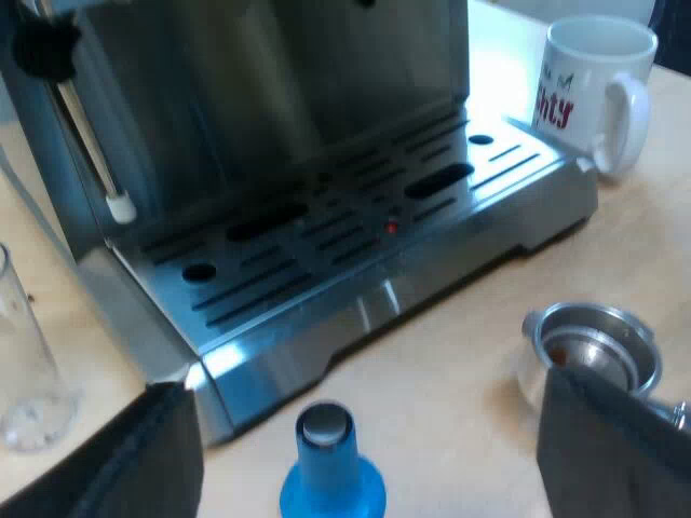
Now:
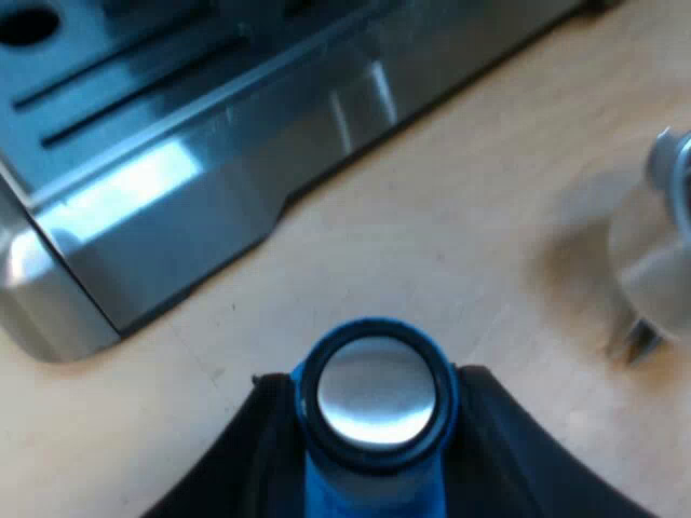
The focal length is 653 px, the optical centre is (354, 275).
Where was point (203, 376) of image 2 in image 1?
[281, 465]
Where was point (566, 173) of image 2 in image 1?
[508, 345]
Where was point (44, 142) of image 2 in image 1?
[206, 324]
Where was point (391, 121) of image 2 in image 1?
[396, 312]
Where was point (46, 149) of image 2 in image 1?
[207, 327]
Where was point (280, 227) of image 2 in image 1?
[329, 380]
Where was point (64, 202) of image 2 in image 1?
[215, 352]
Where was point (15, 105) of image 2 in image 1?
[192, 307]
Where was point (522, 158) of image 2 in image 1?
[480, 337]
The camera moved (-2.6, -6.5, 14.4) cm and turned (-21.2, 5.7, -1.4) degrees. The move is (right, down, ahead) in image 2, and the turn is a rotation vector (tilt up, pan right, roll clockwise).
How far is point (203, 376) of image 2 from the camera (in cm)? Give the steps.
Match in image 1: (281, 465)
Lens distortion: small
Corrected for the turn = (281, 465) rotated by (21.2, -5.7, 1.4) degrees = (216, 216)
Parallax in y = 216 − 376 = -160 px
Pixels from centre = 216 − 275 = -59 px
Depth = (focal length × move down − pixels from centre × move ahead) ÷ parallax = (653 × (-6.5) − (-59) × 14.4) ÷ (-160) = (-4244.5 − (-849.6)) ÷ (-160) = -3394.9 ÷ (-160) = 21.2 cm
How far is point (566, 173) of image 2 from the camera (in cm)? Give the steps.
Match in image 1: (508, 345)
Lens distortion: small
Corrected for the turn = (508, 345) rotated by (21.2, -5.7, 1.4) degrees = (445, 103)
Parallax in x = 445 − 566 = -121 px
Pixels from centre = 445 − 354 = 91 px
Depth = (focal length × move right − pixels from centre × move ahead) ÷ parallax = (653 × (-2.6) − 91 × 14.4) ÷ (-121) = (-1697.8 − 1310.4) ÷ (-121) = -3008.2 ÷ (-121) = 24.9 cm
